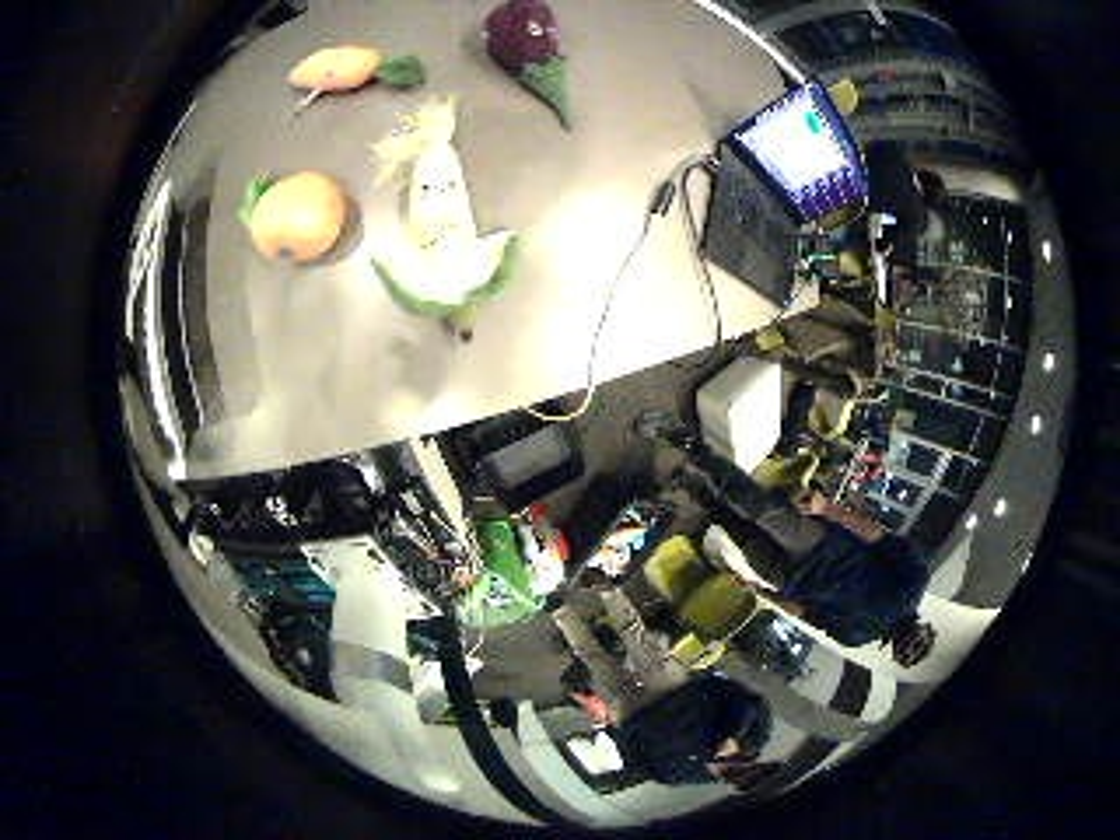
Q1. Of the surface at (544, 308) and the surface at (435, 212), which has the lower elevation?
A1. The surface at (544, 308) is lower.

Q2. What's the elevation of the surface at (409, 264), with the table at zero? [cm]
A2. It's 4.8 cm up.

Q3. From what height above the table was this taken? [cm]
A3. It's 31.1 cm up.

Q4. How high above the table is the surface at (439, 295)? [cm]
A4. It's 5.2 cm up.

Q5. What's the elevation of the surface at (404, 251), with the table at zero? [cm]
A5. Its height is 4.4 cm.

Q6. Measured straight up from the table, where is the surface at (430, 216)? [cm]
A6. Its height is 5.3 cm.

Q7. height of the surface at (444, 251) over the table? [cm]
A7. Its height is 5.5 cm.

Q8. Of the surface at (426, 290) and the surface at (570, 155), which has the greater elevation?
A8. It's the surface at (426, 290).

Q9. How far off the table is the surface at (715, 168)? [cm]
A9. It's 1.6 cm up.

